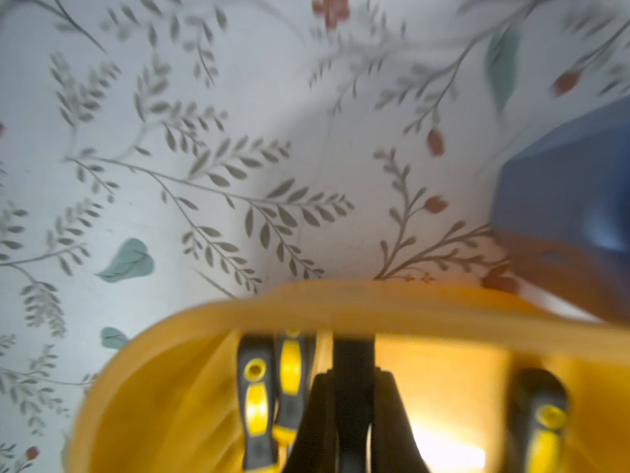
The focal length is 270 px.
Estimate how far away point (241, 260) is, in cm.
12.2
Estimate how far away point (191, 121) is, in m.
0.118
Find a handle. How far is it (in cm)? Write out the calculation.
Pixel: (257, 345)
Edge pixels: (239, 404), (274, 403)
Size in pixels = √((274 - 239)² + (404 - 403)²) = 35 px
Actual size ≈ 1.4 cm
Depth = focal length × actual size / size in pixels = 270 × 1.4 / 35 = 10.8 cm
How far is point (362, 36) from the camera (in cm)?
10.6
